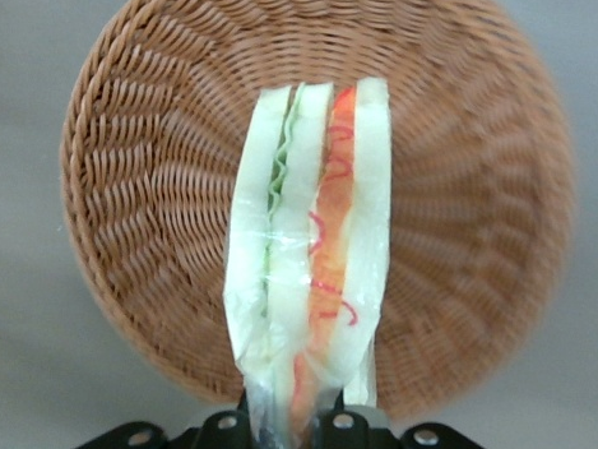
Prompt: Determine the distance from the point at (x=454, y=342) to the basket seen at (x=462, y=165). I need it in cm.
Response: Best guess: 11.1 centimeters.

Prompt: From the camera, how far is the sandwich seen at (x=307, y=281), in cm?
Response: 13.5 centimeters or so.

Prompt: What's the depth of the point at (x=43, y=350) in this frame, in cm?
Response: 41.1 centimeters from the camera.

